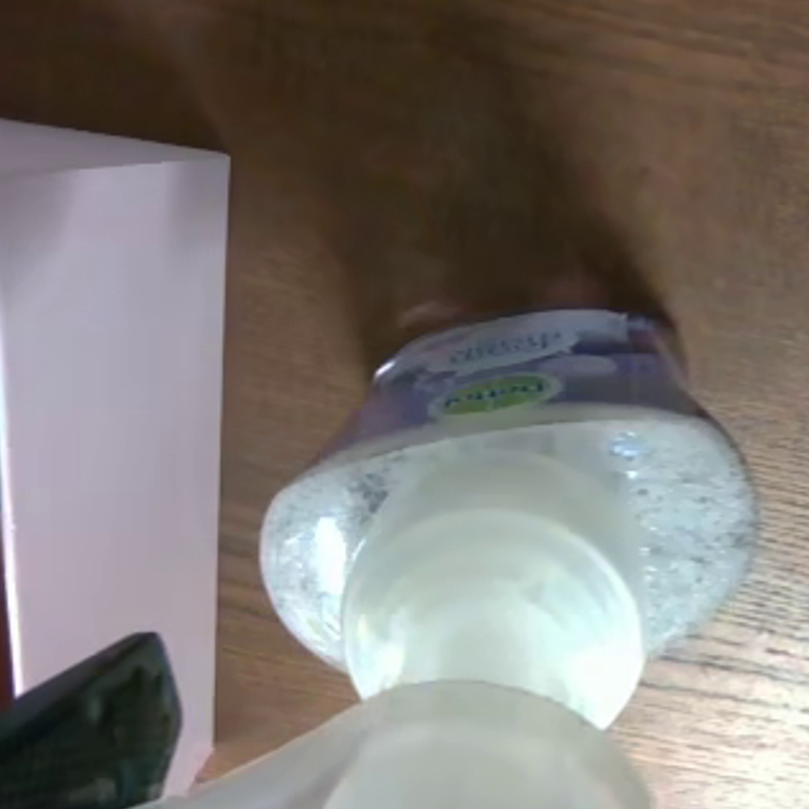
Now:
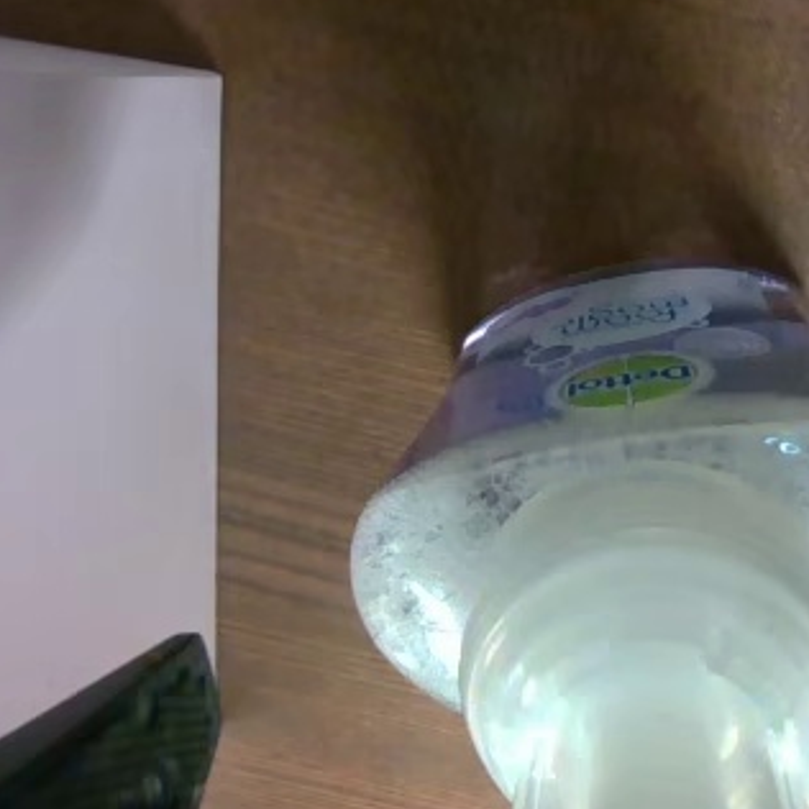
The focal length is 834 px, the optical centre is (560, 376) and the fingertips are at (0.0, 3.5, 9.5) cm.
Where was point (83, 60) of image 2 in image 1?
[119, 146]
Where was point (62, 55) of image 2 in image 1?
[103, 141]
